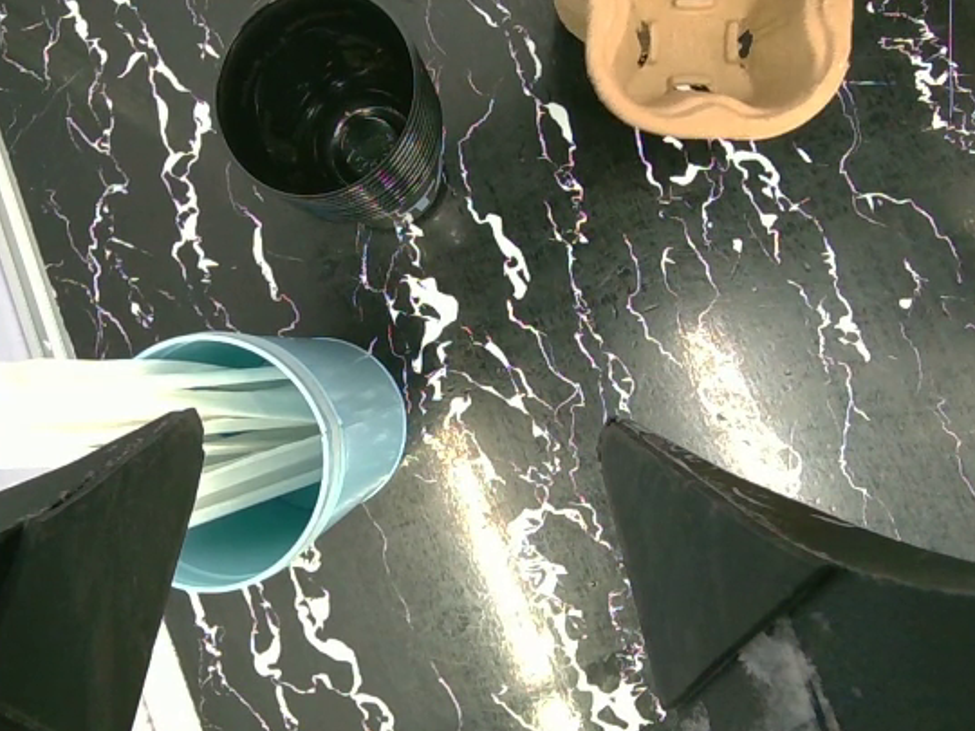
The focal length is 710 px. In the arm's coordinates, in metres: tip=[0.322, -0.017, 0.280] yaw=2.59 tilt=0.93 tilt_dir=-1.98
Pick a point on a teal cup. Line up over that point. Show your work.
Teal cup: pixel (244, 547)
Where the gripper would land: (491, 397)
Error right in the picture ≈ -0.104 m
Error up in the picture ≈ -0.068 m
Picture right, in the arm's axes = (cos(yaw), sin(yaw)) = (cos(2.59), sin(2.59)) = (-0.852, 0.524)
Picture up, in the arm's axes = (-sin(yaw), cos(yaw)) = (-0.524, -0.852)
Move = error right · picture right + error up · picture up = -0.104 · (-0.852, 0.524) + (-0.068) · (-0.524, -0.852) = (0.124, 0.003) m
Goal = tip + move = (0.322, -0.017) + (0.124, 0.003) = (0.446, -0.014) m
Distance to move = √(0.124² + 0.003²) = 0.124 m
Lined up before the move (within 0.02 m)? 0.124 ≥ 0.02, so no
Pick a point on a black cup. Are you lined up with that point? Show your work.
Black cup: pixel (327, 100)
Where the gripper would land: (491, 397)
Error right in the picture ≈ -0.079 m
Error up in the picture ≈ 0.153 m
Picture right, in the arm's axes = (cos(yaw), sin(yaw)) = (cos(2.59), sin(2.59)) = (-0.852, 0.524)
Picture up, in the arm's axes = (-sin(yaw), cos(yaw)) = (-0.524, -0.852)
Move = error right · picture right + error up · picture up = -0.079 · (-0.852, 0.524) + 0.153 · (-0.524, -0.852) = (-0.013, -0.172) m
Goal = tip + move = (0.322, -0.017) + (-0.013, -0.172) = (0.309, -0.189) m
Distance to move = √((-0.013)² + (-0.172)²) = 0.172 m
Lined up (within 0.02 m)? 0.172 ≥ 0.02, so no
